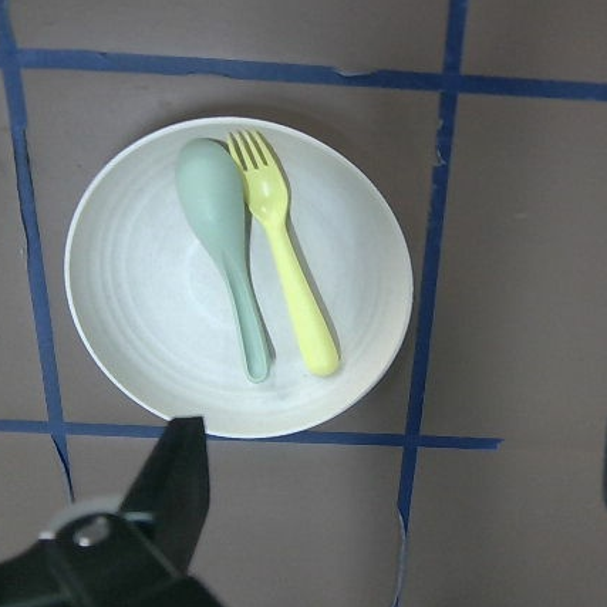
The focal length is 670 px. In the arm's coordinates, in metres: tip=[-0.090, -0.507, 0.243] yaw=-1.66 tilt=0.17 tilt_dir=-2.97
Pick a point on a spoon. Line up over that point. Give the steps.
Spoon: pixel (208, 178)
Where the gripper would land: (368, 190)
Offset right in the picture ≈ -0.087 m
Offset up in the picture ≈ 0.010 m
Picture right, in the arm's axes = (cos(yaw), sin(yaw)) = (cos(-1.66), sin(-1.66)) = (-0.089, -0.996)
Picture up, in the arm's axes = (-sin(yaw), cos(yaw)) = (0.996, -0.089)
Move = offset right · picture right + offset up · picture up = -0.087 · (-0.089, -0.996) + 0.010 · (0.996, -0.089) = (0.018, 0.086) m
New position = tip + move = (-0.090, -0.507) + (0.018, 0.086) = (-0.072, -0.421) m
Distance to move = √(0.018² + 0.086²) = 0.088 m
Lined up already (within 0.02 m)? 0.088 ≥ 0.02, so no
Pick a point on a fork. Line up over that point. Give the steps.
Fork: pixel (265, 184)
Where the gripper would land: (368, 190)
Offset right in the picture ≈ -0.059 m
Offset up in the picture ≈ 0.004 m
Picture right, in the arm's axes = (cos(yaw), sin(yaw)) = (cos(-1.66), sin(-1.66)) = (-0.089, -0.996)
Picture up, in the arm's axes = (-sin(yaw), cos(yaw)) = (0.996, -0.089)
Move = offset right · picture right + offset up · picture up = -0.059 · (-0.089, -0.996) + 0.004 · (0.996, -0.089) = (0.009, 0.058) m
New position = tip + move = (-0.090, -0.507) + (0.009, 0.058) = (-0.081, -0.449) m
Distance to move = √(0.009² + 0.058²) = 0.059 m
Lined up already (within 0.02 m)? 0.059 ≥ 0.02, so no
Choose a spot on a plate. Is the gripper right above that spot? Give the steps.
Plate: pixel (148, 297)
Where the gripper would land: (368, 190)
Offset right in the picture ≈ -0.135 m
Offset up in the picture ≈ -0.068 m
Picture right, in the arm's axes = (cos(yaw), sin(yaw)) = (cos(-1.66), sin(-1.66)) = (-0.089, -0.996)
Picture up, in the arm's axes = (-sin(yaw), cos(yaw)) = (0.996, -0.089)
Move = offset right · picture right + offset up · picture up = -0.135 · (-0.089, -0.996) + (-0.068) · (0.996, -0.089) = (-0.056, 0.141) m
New position = tip + move = (-0.090, -0.507) + (-0.056, 0.141) = (-0.146, -0.366) m
Distance to move = √((-0.056)² + 0.141²) = 0.152 m
Lined up (within 0.02 m)? 0.152 ≥ 0.02, so no
